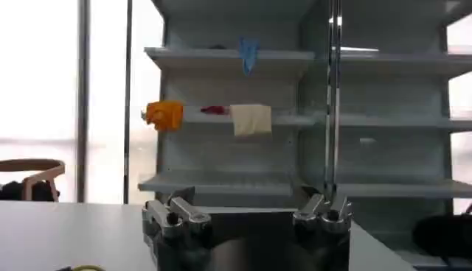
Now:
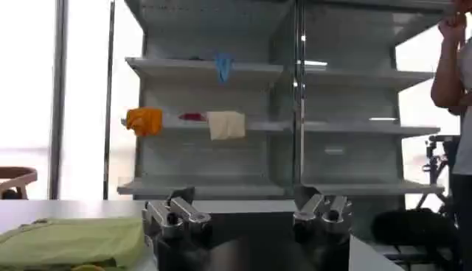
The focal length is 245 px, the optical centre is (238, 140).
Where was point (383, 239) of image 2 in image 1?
[425, 248]
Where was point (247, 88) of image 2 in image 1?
[274, 79]
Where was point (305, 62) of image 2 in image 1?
[341, 48]
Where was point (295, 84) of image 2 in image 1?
[329, 73]
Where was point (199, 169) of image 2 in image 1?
[222, 165]
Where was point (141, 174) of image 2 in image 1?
[163, 170]
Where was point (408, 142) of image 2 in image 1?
[459, 138]
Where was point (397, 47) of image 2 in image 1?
[449, 27]
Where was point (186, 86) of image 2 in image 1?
[208, 77]
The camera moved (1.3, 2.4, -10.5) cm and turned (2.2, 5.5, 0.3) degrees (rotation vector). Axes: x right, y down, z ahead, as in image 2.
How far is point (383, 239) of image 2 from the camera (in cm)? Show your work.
In image 1: (425, 248)
Lens distortion: small
Corrected for the turn = (425, 248) rotated by (-2.2, -5.5, -0.3) degrees = (394, 251)
Shift in y = 251 - 239 = 12 px
Pixels from centre = 251 - 140 = 111 px
Depth = (focal length * move down - pixels from centre * move ahead) / shift = (245 * 2.4 - 111 * (-10.5)) / 12 = (588 - (-1165.5)) / 12 = 1753.5 / 12 = 146.1 cm
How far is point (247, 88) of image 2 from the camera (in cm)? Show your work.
In image 1: (274, 79)
Lens distortion: small
Corrected for the turn = (274, 79) rotated by (-2.2, -5.5, -0.3) degrees = (250, 89)
Shift in x = 250 - 247 = 3 px, too small to triangulate
Depth by eye ≈ 174.9 cm
